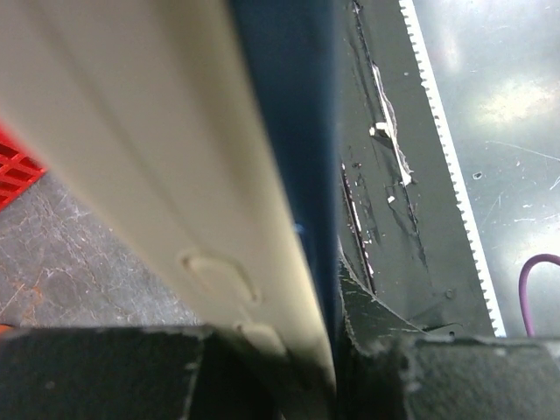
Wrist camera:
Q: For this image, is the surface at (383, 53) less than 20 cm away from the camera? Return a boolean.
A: false
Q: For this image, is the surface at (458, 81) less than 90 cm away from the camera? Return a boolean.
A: true
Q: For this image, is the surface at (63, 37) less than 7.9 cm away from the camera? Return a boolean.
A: true
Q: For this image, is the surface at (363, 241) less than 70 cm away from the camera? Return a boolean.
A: true
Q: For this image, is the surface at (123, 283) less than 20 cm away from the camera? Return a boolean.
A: false
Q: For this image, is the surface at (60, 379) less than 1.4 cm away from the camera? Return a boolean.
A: false
